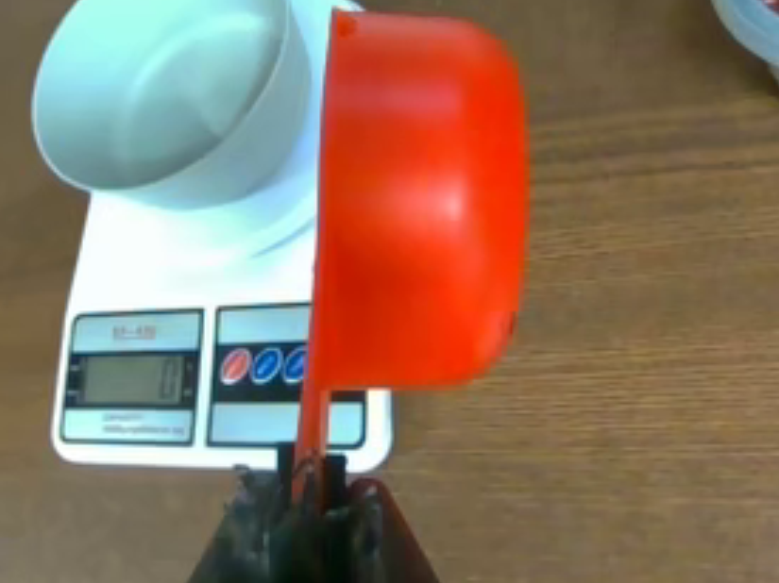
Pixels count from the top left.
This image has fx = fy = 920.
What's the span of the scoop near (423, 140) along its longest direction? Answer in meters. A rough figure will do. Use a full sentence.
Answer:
Based on the photo, the length of the scoop near (423, 140) is estimated at 0.05 meters.
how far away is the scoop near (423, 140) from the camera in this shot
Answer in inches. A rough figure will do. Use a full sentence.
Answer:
Measured from the camera, the scoop near (423, 140) is 4 inches away.
